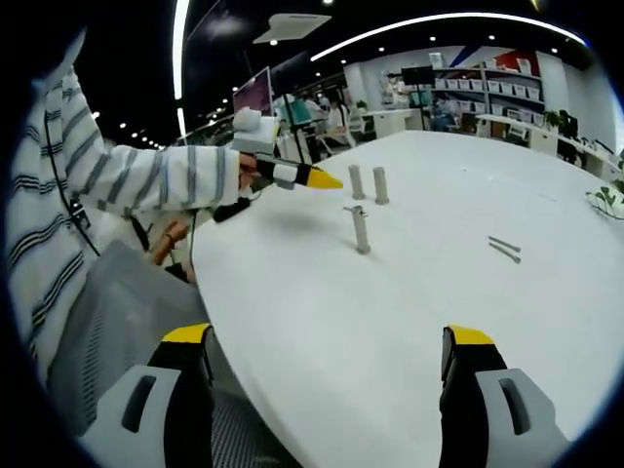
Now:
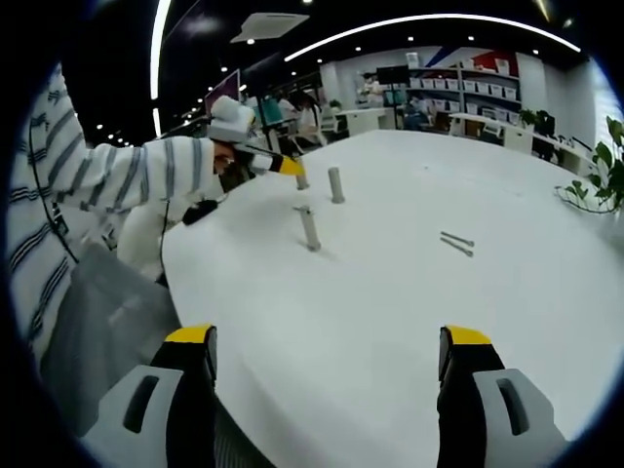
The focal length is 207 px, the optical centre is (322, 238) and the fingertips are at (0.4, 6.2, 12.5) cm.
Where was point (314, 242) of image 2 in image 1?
[364, 244]
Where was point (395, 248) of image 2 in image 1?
[446, 252]
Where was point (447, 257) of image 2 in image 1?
[495, 263]
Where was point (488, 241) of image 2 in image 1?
[535, 247]
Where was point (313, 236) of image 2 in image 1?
[363, 238]
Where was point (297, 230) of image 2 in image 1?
[347, 232]
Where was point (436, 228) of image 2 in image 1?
[482, 233]
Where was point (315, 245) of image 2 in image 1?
[364, 248]
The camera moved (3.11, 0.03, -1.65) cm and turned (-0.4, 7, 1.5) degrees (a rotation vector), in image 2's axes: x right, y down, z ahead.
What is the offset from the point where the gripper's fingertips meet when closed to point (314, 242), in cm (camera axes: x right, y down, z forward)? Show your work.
Match in image 1: (364, 244)
Lens distortion: small
With the camera's turn undone = (364, 244) rotated by (0.4, -7, -1.5) degrees = (338, 242)
Disparity in x = 338 − 314 = 24 px
Pixels from centre = 338 − 322 = 16 px
Depth = (focal length × move right − pixels from centre × move ahead) / disparity = (207 × 3.11 − 16 × (-1.65)) / 24 = (643.77 − (-26.4)) / 24 = 670.17 / 24 = 27.9 cm
Right of the camera = (x − centre x) × depth / focal length = (314 − 322) × 27.9 / 207 = -1.1 cm
Down from the camera = (y − centre y) × depth / focal length = (242 − 238) × 27.9 / 207 = 0.5 cm
Offset = (right, down, depth) − fingertips = (-1.1, 0.5, 27.9) − (0.4, 6.2, 12.5) = (-1.5, -5.7, 15.4) cm
Between the fingers? no
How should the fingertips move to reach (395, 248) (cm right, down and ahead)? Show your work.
Match in image 1: (446, 252)
Lens distortion: too large to triangulate
Depth ≈ 25.6 cm
Right of the camera ≈ 9.5 cm
Down from the camera ≈ 1.3 cm
Offset = (right, down, depth) − fingertips = (9.5, 1.3, 25.6) − (0.4, 6.2, 12.5) = (9.1, -4.9, 13.1) cm
Between the fingers? no
